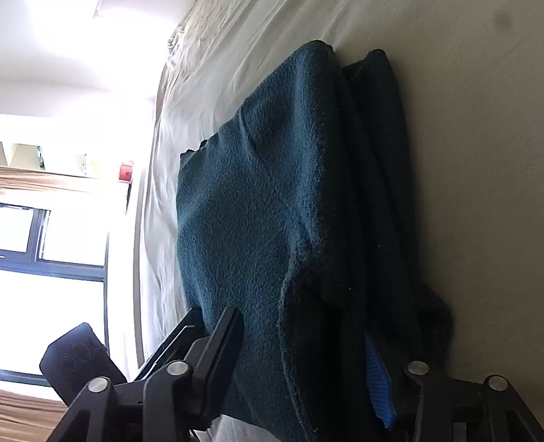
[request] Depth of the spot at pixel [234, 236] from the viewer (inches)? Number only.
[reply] 7.9
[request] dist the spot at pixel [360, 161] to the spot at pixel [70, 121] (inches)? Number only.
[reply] 88.0
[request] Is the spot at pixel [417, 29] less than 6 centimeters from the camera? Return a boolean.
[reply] False
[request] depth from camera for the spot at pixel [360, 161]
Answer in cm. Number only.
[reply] 13.0
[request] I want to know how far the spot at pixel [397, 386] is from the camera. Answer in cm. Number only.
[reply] 6.8
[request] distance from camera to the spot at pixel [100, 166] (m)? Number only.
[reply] 2.195
